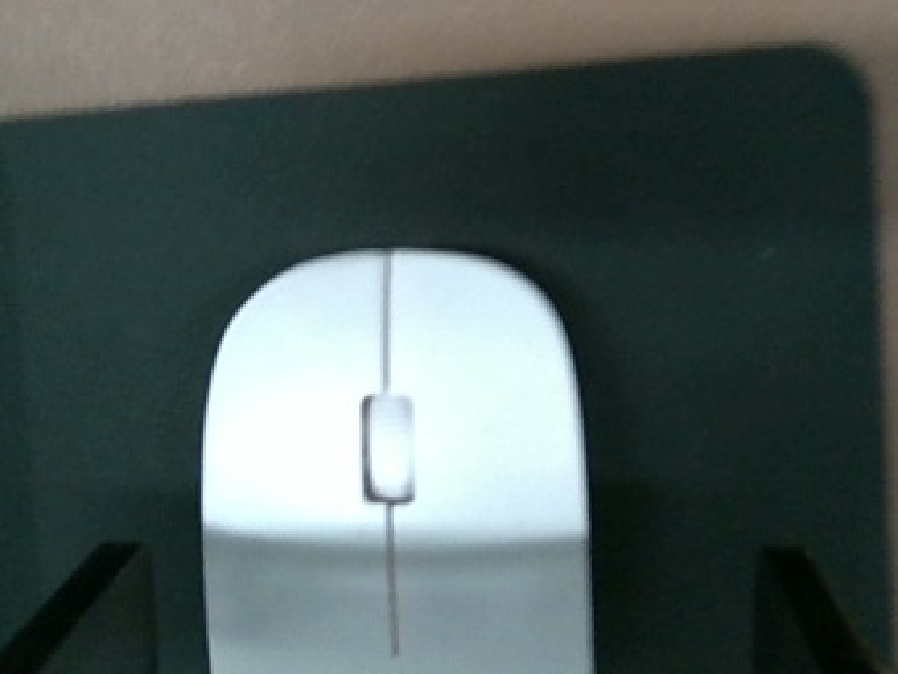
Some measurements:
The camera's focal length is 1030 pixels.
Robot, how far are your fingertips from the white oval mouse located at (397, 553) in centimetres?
1.8
